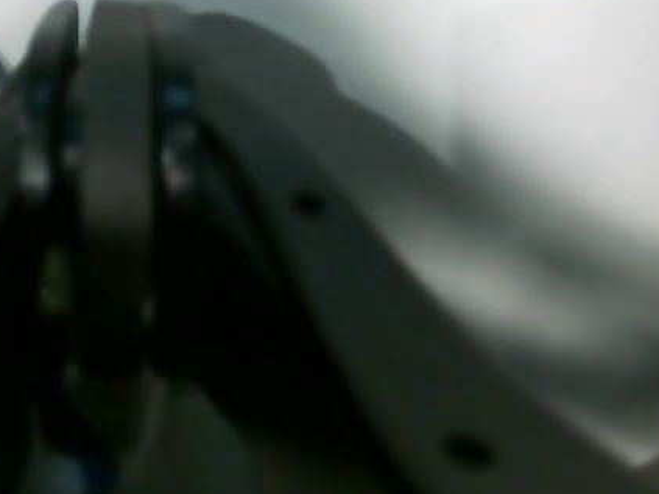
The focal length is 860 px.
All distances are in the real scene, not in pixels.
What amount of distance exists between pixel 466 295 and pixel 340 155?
2.9 centimetres

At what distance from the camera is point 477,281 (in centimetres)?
14.1

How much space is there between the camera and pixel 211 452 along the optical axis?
0.505 ft

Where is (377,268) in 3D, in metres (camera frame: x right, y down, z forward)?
(0.004, 0.002, 0.079)

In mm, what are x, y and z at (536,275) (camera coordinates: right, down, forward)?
(30, 4, 141)

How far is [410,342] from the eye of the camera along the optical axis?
0.07 meters

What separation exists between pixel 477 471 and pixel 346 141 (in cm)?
8.0

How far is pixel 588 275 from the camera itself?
0.464 feet

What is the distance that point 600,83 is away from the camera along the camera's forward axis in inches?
5.21

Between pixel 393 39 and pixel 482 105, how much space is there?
0.02m

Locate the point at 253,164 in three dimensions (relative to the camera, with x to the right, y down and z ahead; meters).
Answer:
(-0.008, -0.008, 0.088)

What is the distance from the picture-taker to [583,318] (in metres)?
0.14

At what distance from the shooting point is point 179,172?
0.09m

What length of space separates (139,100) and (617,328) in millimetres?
87

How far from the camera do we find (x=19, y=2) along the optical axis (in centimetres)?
12.7

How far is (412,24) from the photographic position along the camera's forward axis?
12.9cm

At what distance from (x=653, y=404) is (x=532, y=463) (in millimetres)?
91
